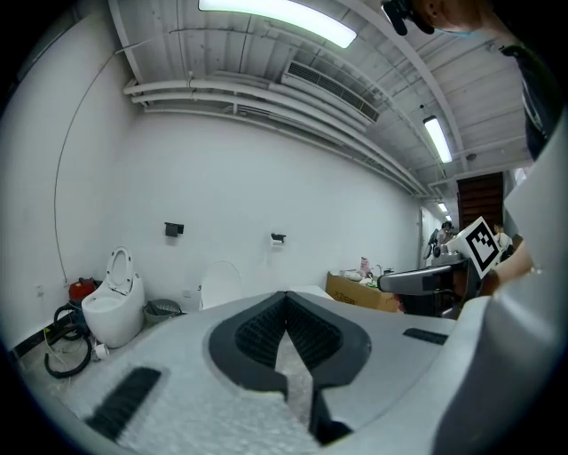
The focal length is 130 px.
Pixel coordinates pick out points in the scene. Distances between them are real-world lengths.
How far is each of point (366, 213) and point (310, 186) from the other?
1220 mm

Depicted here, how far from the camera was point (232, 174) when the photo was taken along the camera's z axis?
1465 millimetres

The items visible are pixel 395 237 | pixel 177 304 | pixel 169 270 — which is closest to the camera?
pixel 177 304

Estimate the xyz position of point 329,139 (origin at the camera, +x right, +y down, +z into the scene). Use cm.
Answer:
(72.5, -137.1, 184.8)

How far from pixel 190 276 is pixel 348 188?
254.8 cm

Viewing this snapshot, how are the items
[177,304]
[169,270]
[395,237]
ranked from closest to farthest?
[177,304] → [169,270] → [395,237]

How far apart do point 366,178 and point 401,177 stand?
967 mm

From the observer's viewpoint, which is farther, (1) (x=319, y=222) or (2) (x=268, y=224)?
(1) (x=319, y=222)

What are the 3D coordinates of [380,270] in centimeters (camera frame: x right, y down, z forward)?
(166.1, 75.9, 196.4)

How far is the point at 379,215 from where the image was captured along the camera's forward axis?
2.337 meters

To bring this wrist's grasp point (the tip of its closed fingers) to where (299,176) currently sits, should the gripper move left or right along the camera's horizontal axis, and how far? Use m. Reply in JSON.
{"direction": "right", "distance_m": 0.206}

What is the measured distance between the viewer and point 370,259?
2208 mm

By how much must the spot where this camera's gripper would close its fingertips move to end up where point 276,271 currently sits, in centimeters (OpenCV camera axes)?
(-9.9, 50.2, 149.7)

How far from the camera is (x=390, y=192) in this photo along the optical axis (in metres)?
2.544

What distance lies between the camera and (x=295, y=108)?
1.288 meters

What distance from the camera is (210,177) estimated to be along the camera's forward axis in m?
1.382

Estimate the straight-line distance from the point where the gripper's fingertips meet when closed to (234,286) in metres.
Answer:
1.190

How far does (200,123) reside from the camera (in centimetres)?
132.4

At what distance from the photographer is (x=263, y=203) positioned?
1580 millimetres

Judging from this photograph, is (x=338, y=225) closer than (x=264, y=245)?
No

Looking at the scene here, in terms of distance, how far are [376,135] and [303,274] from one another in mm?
2611

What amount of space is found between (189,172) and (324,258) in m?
2.051

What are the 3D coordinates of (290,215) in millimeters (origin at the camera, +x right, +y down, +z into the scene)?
(87, -141, 1693)

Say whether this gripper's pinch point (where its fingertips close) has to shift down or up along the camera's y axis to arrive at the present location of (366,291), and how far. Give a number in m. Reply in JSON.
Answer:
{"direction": "down", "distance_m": 0.640}

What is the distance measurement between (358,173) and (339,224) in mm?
1098

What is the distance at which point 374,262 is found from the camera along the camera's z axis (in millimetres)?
2246

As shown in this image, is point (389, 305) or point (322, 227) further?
point (322, 227)
